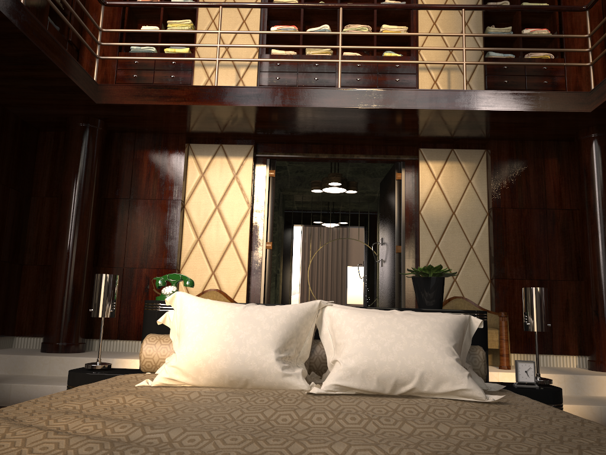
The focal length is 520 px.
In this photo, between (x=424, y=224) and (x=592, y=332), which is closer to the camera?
(x=592, y=332)

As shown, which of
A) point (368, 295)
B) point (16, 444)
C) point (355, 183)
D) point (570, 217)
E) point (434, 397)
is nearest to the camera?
point (16, 444)

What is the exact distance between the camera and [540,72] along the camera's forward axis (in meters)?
4.88

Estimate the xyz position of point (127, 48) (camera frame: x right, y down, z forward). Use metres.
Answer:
(-1.74, -1.77, 5.20)

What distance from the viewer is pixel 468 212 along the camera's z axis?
4.61 meters

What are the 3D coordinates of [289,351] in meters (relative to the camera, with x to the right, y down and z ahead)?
(-0.04, 0.38, 1.62)

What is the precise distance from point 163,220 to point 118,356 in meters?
1.22

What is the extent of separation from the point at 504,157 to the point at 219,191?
2.53 meters

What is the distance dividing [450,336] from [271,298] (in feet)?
15.2

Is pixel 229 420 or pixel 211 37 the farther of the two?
pixel 211 37

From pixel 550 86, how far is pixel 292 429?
4.75 metres

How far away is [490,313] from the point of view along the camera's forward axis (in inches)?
167

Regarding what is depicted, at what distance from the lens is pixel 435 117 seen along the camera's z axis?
13.6 feet

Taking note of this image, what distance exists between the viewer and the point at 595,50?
16.0ft

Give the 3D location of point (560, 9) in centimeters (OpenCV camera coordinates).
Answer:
(203, -172, 415)

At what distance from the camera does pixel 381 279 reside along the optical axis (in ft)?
17.5

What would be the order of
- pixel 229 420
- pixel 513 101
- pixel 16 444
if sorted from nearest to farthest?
pixel 16 444 → pixel 229 420 → pixel 513 101

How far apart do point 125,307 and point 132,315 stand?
9 cm

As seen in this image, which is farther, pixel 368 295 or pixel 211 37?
pixel 368 295

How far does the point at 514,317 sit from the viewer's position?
14.3ft

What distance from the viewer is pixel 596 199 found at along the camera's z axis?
4151 mm

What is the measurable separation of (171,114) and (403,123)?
190 cm

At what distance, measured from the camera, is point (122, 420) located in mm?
1026
